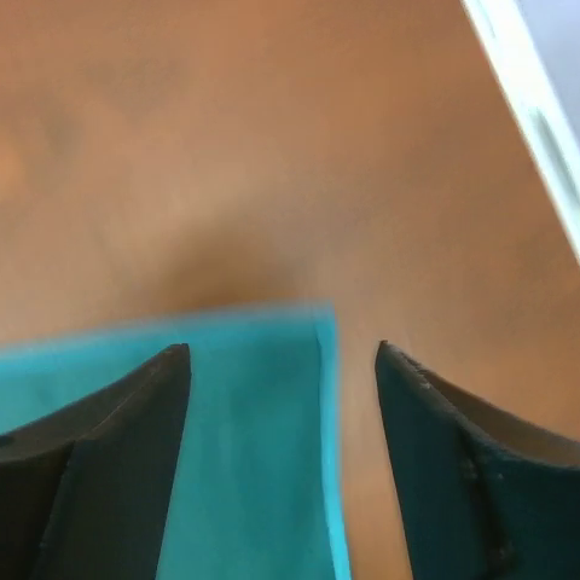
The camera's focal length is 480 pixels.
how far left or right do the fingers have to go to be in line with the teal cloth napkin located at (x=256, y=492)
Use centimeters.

1.2 centimeters left.

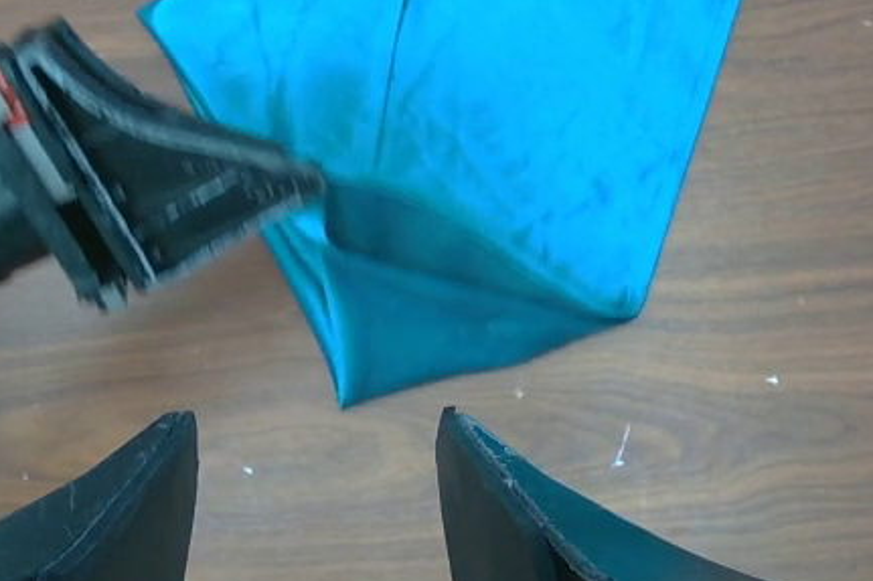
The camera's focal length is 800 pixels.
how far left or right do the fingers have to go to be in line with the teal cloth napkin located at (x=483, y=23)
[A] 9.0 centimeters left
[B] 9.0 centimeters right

B

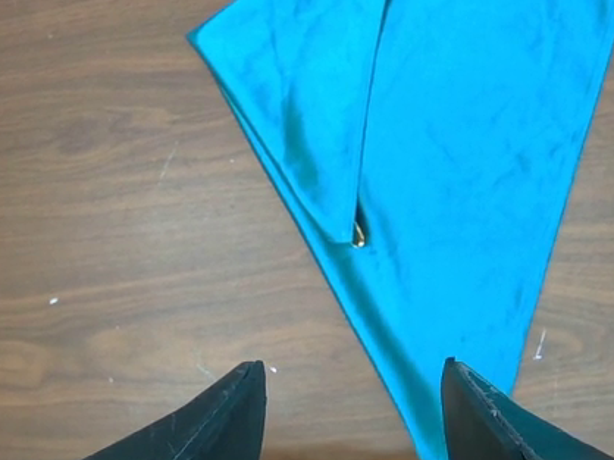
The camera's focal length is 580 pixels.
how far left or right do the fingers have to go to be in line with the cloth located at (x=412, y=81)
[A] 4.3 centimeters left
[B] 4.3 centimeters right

B

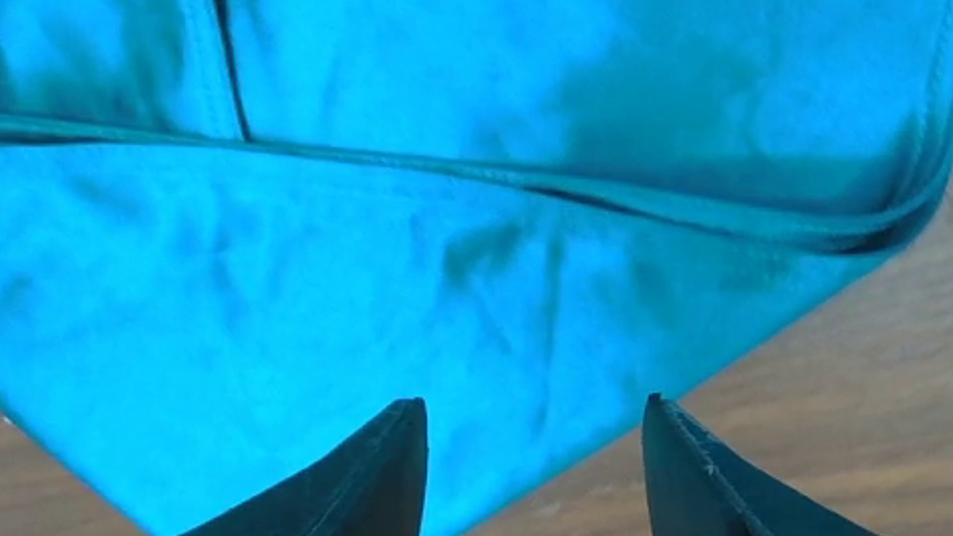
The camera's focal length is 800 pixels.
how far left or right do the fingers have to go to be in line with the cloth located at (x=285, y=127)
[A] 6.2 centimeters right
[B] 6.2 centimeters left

B

